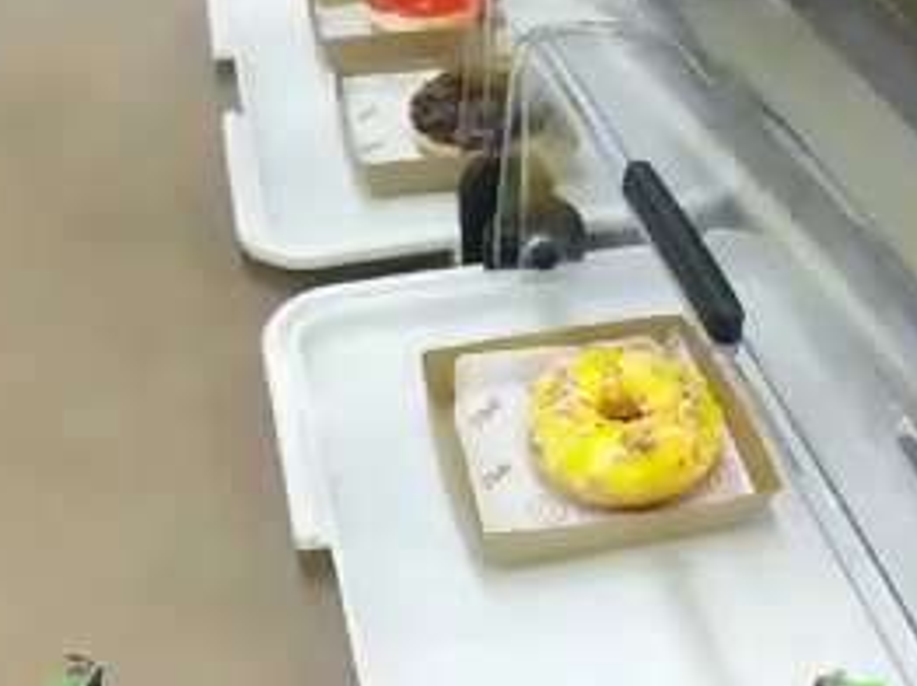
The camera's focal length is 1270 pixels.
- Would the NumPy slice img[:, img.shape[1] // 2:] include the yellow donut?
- Yes.
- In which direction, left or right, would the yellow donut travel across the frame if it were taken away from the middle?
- Right.
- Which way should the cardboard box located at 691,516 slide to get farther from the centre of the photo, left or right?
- Right.
